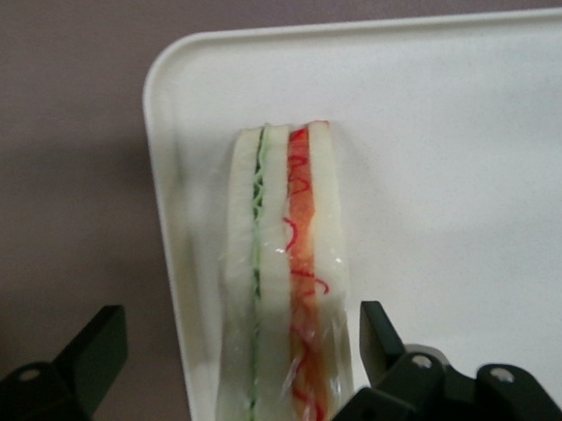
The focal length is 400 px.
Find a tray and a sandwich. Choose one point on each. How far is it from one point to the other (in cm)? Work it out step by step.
Tray: pixel (479, 152), depth ≈ 21.6 cm
Sandwich: pixel (285, 276), depth ≈ 15.2 cm
Gap in the image plane ≈ 11.5 cm
Depth gap = 21.6 − 15.2 = 6.4 cm
Distance = √(gap in the image plane² + depth gap²) = √(11.5² + 6.4²) = 13.2 cm
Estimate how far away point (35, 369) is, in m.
0.100
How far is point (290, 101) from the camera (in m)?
0.210
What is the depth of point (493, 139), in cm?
21.5
